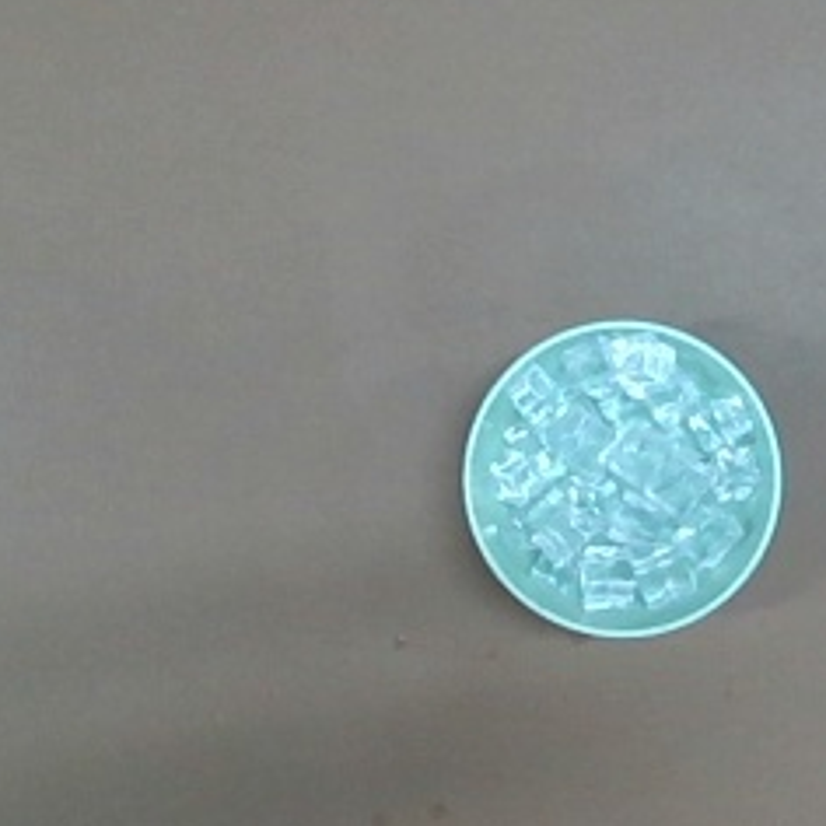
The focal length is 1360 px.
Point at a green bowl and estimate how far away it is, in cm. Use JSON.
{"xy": [621, 467], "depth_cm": 58.8}
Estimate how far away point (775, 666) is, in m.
0.624
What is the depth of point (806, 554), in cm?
62.2
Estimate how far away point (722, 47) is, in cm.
61.8
